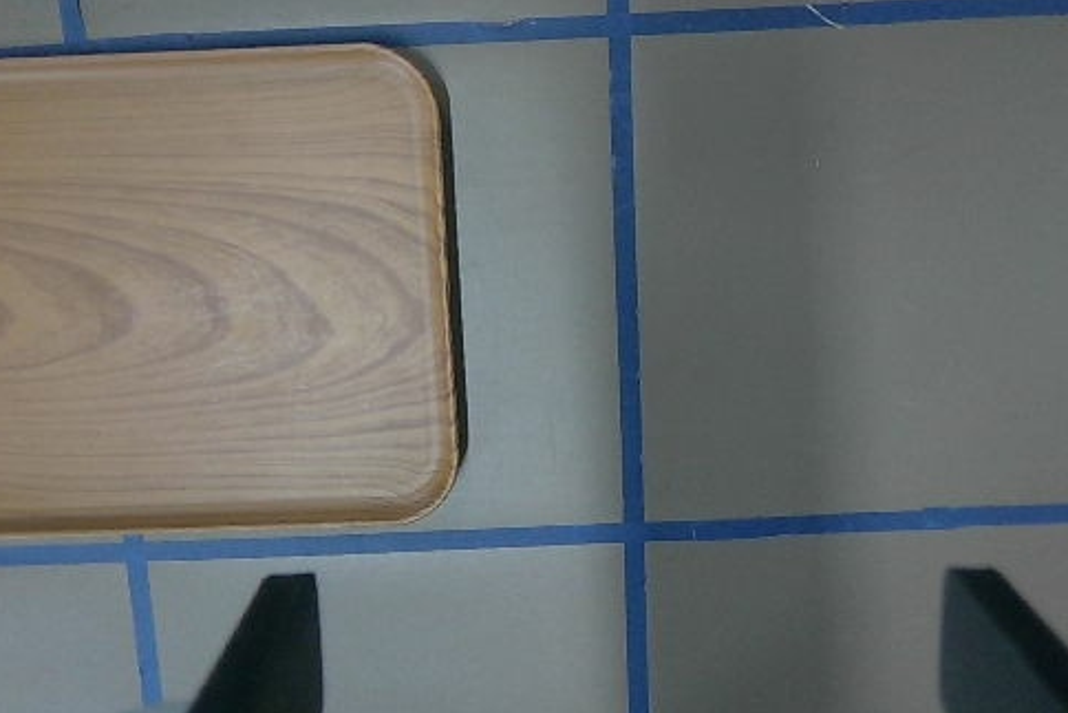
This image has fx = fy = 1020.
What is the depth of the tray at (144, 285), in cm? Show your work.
Actual size ~ 22.4 cm
Edges: (130, 56), (147, 525)
Apparent size = sqrt((147 - 130)**2 + (525 - 56)**2) = 469 px
Depth = focal length * actual size / apparent size = 1020 * 22.4 / 469 = 48.7 cm
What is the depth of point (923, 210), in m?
0.468
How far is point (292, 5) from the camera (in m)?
0.455
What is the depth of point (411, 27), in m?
0.456
